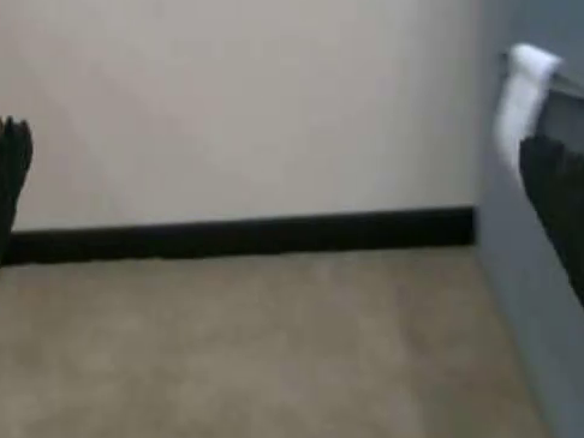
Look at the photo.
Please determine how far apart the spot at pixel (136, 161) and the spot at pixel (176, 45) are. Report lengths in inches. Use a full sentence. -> The distance separating the spot at pixel (136, 161) and the spot at pixel (176, 45) is roughly 6.5 inches.
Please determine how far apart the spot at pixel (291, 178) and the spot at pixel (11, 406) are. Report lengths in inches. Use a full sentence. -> The distance separating the spot at pixel (291, 178) and the spot at pixel (11, 406) is roughly 19.0 inches.
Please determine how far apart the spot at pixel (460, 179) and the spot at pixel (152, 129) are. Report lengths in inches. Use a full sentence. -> The distance separating the spot at pixel (460, 179) and the spot at pixel (152, 129) is roughly 19.5 inches.
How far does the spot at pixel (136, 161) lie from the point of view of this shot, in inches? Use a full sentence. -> The spot at pixel (136, 161) sits 37.7 inches from the camera.
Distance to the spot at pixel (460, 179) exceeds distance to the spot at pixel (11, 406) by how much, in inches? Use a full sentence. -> The extra depth of the spot at pixel (460, 179) over the spot at pixel (11, 406) is 9.0 inches.
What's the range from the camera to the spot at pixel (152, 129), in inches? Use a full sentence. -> The distance between the lens and the spot at pixel (152, 129) is 37.1 inches.
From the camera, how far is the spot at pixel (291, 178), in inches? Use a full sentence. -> The camera is separated from the spot at pixel (291, 178) by 37.8 inches.
